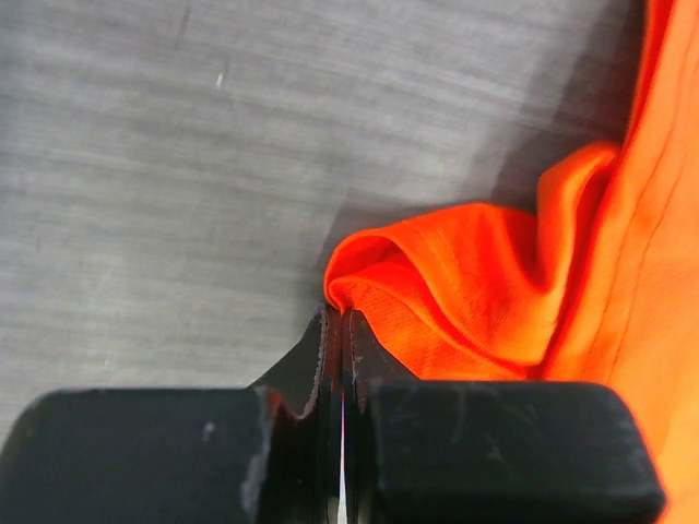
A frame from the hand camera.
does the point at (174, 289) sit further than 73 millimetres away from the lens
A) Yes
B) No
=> A
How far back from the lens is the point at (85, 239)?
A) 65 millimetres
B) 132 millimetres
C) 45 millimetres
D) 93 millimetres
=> B
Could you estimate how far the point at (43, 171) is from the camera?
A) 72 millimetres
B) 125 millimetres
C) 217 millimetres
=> B
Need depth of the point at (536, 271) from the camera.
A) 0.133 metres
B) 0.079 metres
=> A
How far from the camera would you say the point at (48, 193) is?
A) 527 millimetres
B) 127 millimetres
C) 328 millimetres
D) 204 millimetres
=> B
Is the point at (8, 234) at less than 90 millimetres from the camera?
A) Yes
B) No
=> B
